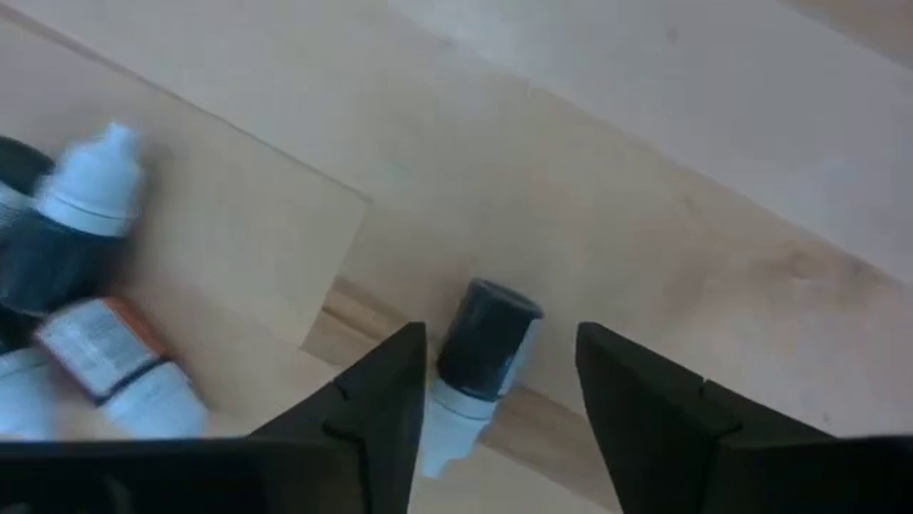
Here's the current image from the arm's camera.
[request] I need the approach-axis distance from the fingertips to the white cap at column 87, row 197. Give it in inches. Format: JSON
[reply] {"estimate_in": 0.3}
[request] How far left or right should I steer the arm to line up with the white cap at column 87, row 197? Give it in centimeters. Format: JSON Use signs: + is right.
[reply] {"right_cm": -9.6}
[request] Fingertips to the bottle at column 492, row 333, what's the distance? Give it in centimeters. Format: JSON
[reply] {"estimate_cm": 0.3}
